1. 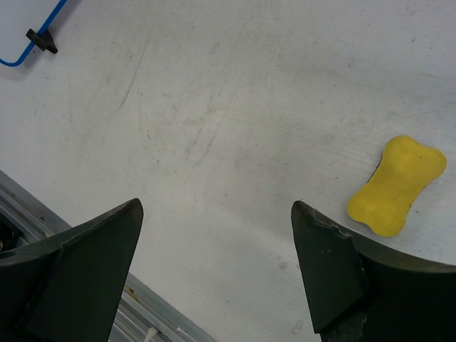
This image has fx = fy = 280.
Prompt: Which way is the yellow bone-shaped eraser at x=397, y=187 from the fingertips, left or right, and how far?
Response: 5.0 inches right

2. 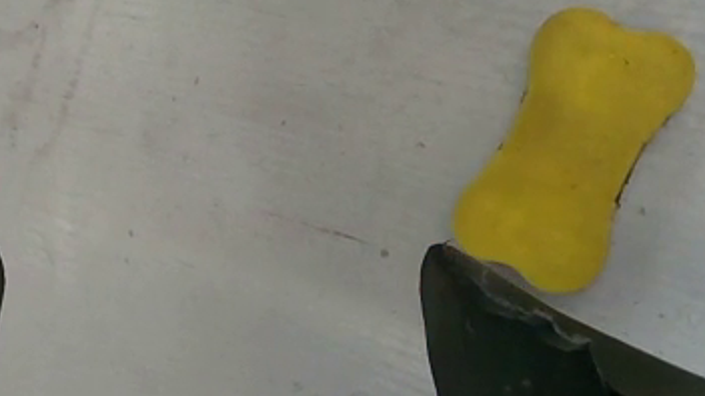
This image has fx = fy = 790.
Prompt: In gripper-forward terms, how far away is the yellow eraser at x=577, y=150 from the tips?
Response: 2.0 inches

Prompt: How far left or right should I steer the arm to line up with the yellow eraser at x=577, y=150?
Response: 3.6 inches right

